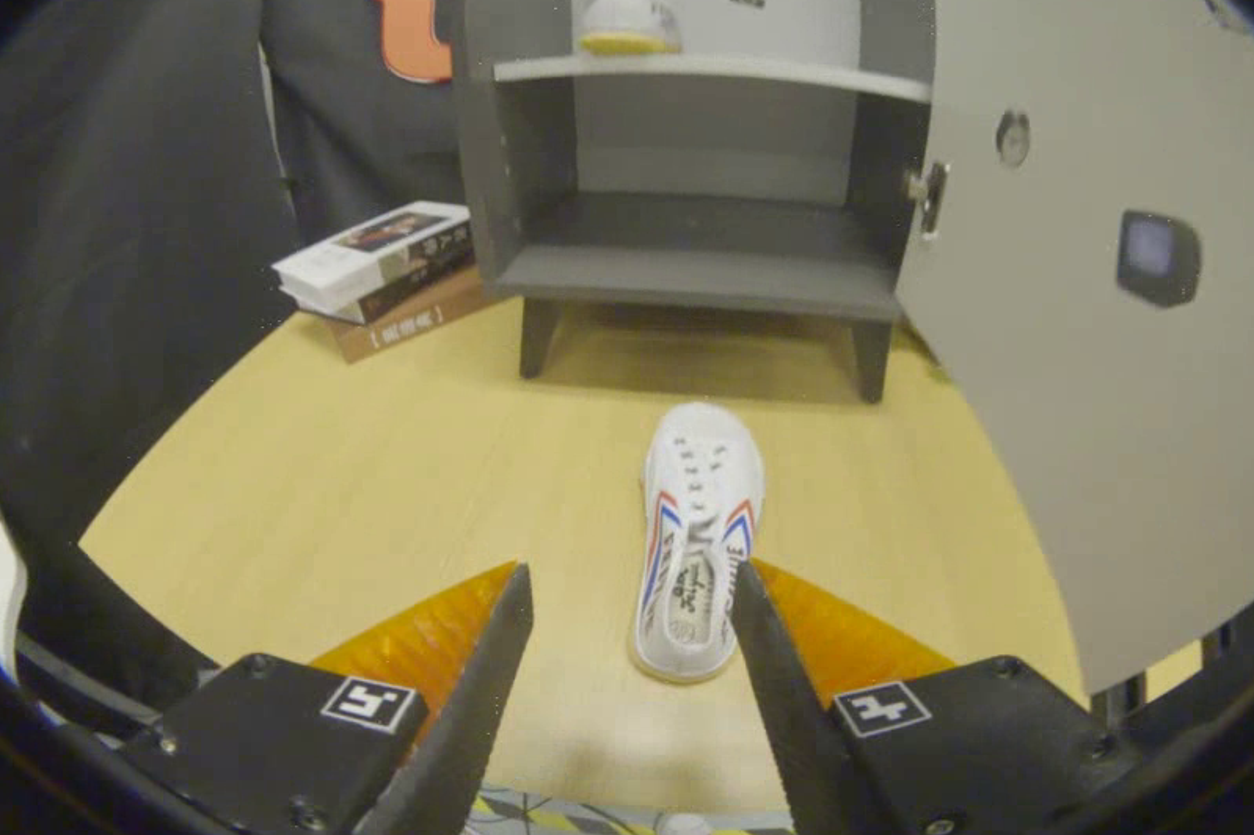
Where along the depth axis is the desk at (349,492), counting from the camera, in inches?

Approximately 14.4 inches.

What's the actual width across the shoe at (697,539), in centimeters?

6.6 centimeters, roughly.

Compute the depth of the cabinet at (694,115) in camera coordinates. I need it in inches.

Somewhere near 21.5 inches.

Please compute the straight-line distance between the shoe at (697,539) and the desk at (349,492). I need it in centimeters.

Straight line: 27.8 centimeters.

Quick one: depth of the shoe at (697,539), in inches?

Estimated at 11.7 inches.

